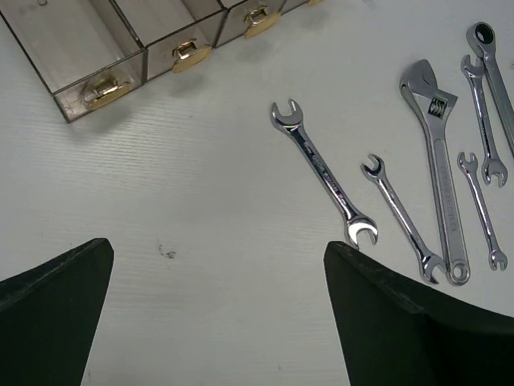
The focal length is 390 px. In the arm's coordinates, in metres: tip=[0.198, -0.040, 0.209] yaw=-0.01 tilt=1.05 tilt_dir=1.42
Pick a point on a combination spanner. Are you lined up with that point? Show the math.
Combination spanner: pixel (492, 166)
Where the gripper would land if lowered vertically: (171, 256)
Error right in the picture ≈ 0.356 m
Error up in the picture ≈ 0.105 m
Picture right, in the arm's axes = (cos(yaw), sin(yaw)) = (cos(-0.01), sin(-0.01)) = (1.000, -0.010)
Picture up, in the arm's axes = (-sin(yaw), cos(yaw)) = (0.010, 1.000)
Move = error right * picture right + error up * picture up = 0.356 * (1.000, -0.010) + 0.105 * (0.010, 1.000) = (0.357, 0.101) m
Target = tip + move = (0.198, -0.040) + (0.357, 0.101) = (0.555, 0.061) m
Length of the move = sqrt(0.357^2 + 0.101^2) = 0.371 m
Lined up (within 0.02 m)? 0.371 >= 0.02, so no
